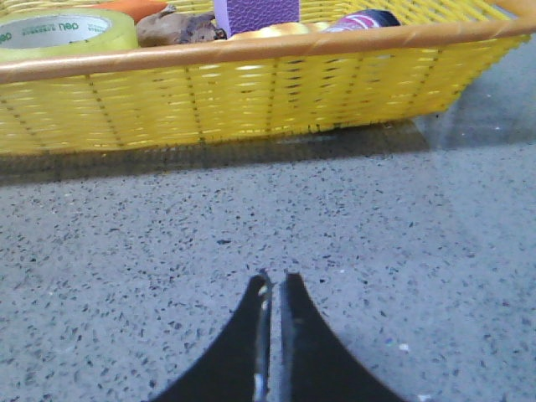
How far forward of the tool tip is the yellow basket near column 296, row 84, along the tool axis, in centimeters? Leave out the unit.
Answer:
11.6
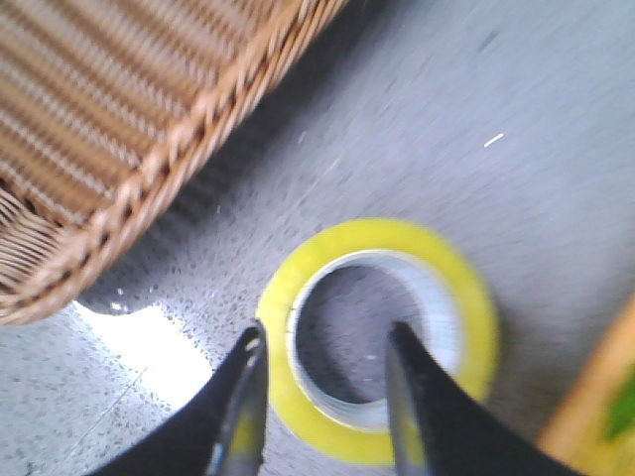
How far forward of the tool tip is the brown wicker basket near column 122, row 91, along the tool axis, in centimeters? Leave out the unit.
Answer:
17.3
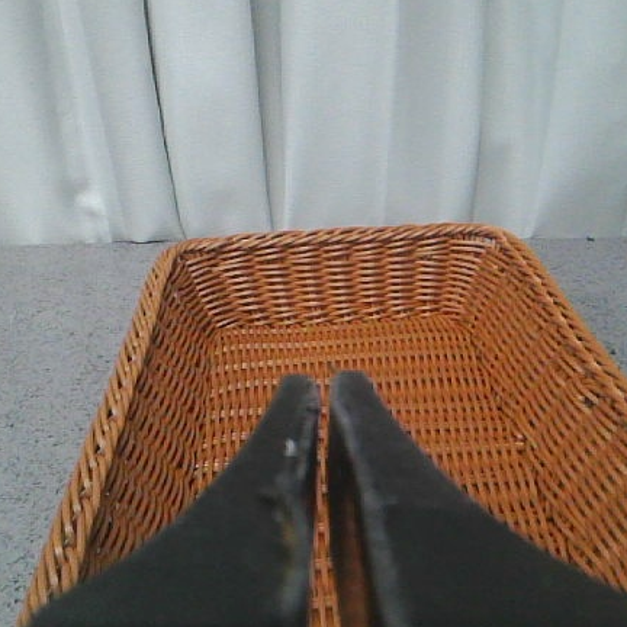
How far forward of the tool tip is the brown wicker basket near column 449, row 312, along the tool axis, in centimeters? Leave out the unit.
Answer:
35.1
